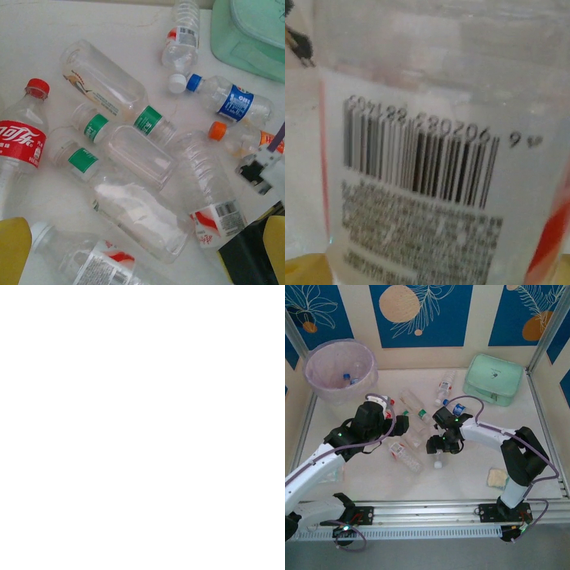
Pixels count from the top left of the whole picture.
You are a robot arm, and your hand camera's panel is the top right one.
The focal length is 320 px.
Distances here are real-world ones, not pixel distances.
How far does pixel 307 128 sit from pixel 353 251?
88mm

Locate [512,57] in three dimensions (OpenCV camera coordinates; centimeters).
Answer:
(2.7, -2.7, 10.2)

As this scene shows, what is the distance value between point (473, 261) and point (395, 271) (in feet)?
0.06

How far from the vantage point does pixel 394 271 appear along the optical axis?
6.5 centimetres

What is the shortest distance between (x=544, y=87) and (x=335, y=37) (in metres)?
0.08

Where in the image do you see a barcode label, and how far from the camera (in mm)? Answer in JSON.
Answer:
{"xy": [424, 204], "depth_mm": 56}

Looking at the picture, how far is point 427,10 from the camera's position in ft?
0.35

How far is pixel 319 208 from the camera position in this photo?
157 mm

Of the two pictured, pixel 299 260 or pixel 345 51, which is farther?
pixel 345 51

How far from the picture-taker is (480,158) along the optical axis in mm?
51

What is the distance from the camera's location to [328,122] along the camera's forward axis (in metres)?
0.06

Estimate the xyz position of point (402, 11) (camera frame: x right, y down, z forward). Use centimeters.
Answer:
(-0.8, -4.4, 10.9)

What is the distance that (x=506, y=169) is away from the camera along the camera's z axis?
5.1 cm

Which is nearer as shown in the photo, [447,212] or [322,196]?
[447,212]

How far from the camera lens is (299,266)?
81mm

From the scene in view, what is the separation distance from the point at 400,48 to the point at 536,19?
44mm

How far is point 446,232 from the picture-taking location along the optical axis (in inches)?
2.26

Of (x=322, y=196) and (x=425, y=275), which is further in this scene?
(x=322, y=196)
